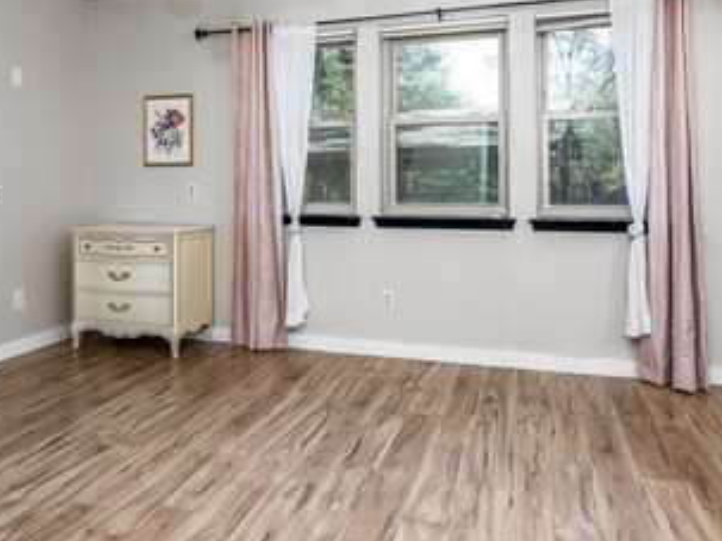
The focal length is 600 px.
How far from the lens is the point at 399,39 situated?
12.5 feet

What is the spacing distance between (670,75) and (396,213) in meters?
1.76

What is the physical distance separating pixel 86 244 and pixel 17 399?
1114mm

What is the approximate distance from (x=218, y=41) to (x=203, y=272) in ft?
5.38

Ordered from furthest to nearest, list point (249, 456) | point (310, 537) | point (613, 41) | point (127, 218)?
point (127, 218)
point (613, 41)
point (249, 456)
point (310, 537)

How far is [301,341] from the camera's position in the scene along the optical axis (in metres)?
4.15

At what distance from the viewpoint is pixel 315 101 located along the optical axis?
402 centimetres

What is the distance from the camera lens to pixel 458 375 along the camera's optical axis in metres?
3.67

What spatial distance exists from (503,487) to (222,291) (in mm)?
2480

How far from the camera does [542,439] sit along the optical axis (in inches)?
111

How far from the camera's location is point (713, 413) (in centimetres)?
314

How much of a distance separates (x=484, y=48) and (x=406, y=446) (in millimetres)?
2433

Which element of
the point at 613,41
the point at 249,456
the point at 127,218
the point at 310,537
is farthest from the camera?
the point at 127,218

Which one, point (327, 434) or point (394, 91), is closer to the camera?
point (327, 434)

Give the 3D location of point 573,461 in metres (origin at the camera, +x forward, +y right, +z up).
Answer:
(2.62, 0.84, -0.74)

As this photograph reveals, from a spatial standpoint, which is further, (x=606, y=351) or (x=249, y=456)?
(x=606, y=351)

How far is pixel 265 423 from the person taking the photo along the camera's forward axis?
2945 mm

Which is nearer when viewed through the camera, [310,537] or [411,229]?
[310,537]

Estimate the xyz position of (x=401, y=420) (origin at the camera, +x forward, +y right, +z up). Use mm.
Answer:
(3009, 178, -683)

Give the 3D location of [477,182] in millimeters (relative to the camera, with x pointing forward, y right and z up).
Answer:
(3821, 732, 590)

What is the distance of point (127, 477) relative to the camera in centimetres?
240

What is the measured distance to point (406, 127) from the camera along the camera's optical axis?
12.8 feet

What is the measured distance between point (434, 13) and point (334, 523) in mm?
2903
